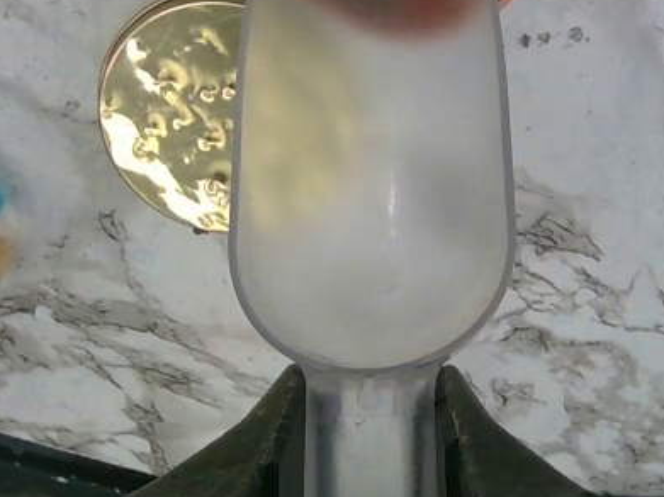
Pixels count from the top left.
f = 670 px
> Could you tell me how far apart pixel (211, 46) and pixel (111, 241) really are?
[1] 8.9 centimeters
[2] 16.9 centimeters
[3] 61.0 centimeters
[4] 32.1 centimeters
[1]
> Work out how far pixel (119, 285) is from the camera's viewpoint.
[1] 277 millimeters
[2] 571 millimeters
[1]
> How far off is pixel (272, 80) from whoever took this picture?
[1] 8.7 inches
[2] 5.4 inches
[2]
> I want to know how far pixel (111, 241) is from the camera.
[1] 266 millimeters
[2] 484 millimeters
[1]
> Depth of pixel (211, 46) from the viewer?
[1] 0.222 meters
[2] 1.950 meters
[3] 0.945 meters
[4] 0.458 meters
[1]
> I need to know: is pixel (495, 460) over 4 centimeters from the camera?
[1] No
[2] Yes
[2]
